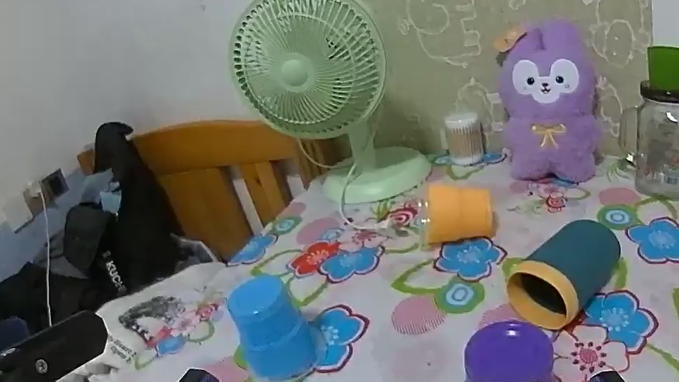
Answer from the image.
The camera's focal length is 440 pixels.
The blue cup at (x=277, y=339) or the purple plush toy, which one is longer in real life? the purple plush toy
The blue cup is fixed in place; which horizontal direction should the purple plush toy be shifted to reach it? left
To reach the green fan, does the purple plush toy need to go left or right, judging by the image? left
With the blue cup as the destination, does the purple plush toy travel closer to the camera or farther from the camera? closer
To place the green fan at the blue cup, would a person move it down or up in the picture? down
